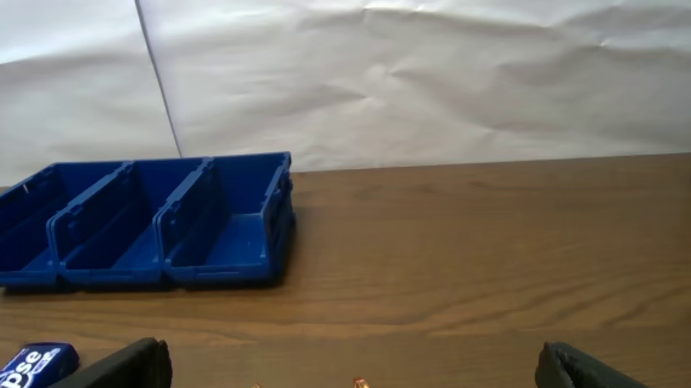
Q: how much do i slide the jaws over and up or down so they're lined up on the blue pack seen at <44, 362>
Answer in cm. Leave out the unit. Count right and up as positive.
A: (-23, -15)
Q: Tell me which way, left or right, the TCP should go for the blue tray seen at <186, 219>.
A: left
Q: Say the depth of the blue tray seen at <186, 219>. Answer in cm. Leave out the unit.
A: 39
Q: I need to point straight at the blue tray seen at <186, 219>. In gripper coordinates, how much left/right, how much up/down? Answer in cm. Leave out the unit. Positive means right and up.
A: (-18, -11)
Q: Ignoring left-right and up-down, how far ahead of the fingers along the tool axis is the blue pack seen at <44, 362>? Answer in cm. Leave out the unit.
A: 13
